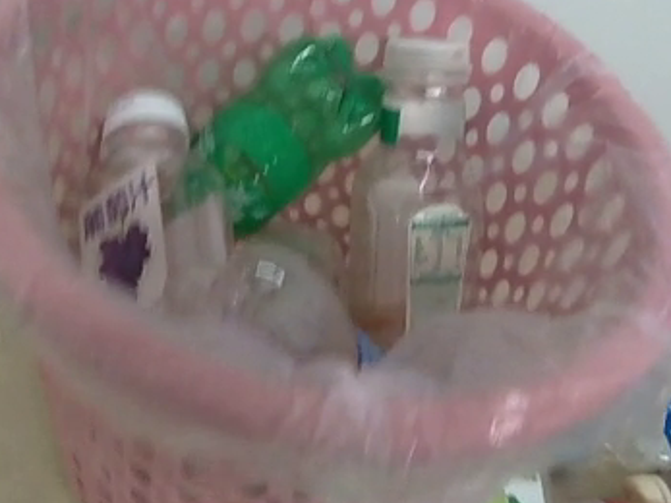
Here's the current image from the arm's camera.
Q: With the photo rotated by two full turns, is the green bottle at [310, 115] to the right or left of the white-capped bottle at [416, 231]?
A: Left.
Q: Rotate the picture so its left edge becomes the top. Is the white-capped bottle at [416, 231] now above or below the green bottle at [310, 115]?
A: Below.
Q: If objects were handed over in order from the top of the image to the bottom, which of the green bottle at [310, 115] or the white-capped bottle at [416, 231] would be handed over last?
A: The white-capped bottle.
